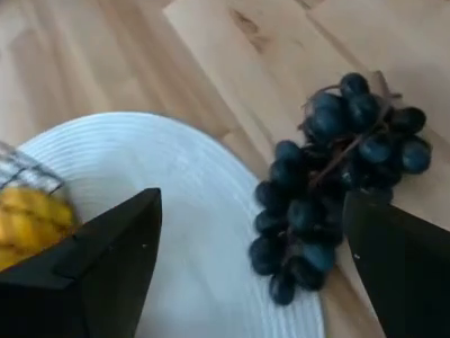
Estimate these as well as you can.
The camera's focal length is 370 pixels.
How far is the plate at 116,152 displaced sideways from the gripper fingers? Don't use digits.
Left: one hundred seven millimetres.

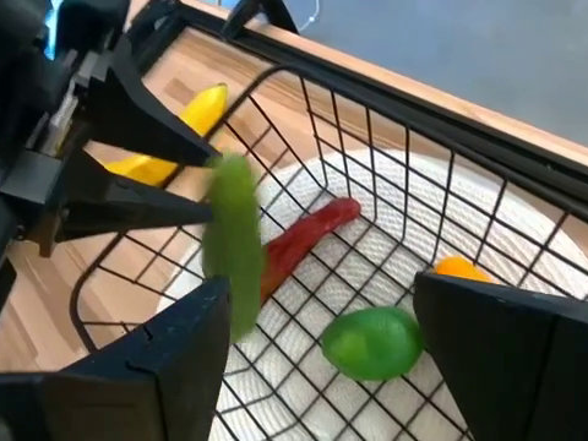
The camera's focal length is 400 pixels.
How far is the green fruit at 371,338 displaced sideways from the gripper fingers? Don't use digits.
Right: forty-three millimetres.

